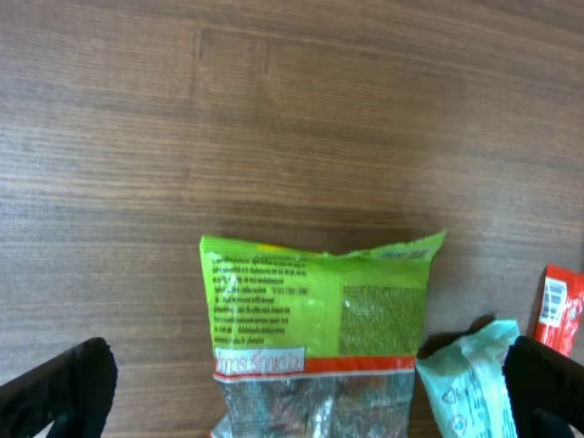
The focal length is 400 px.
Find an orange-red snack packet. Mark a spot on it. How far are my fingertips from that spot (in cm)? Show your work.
Where the fingertips would meet: pixel (308, 359), depth ≈ 9.5 cm
Orange-red snack packet: pixel (567, 285), depth ≈ 28.4 cm
Ahead = object depth − fingertip depth = 28.4 − 9.5 = 18.9 cm
Right of the fingertips ≈ 18.6 cm
Down from the fingertips ≈ 1.4 cm
Distance = √(ahead² + right² + down²) = √(18.9² + 18.6² + 1.4²) = 26.6 cm
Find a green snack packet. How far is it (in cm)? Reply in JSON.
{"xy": [318, 312], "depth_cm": 20.7}
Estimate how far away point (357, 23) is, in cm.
23.8
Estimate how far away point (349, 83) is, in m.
0.238
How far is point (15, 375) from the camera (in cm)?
19.4
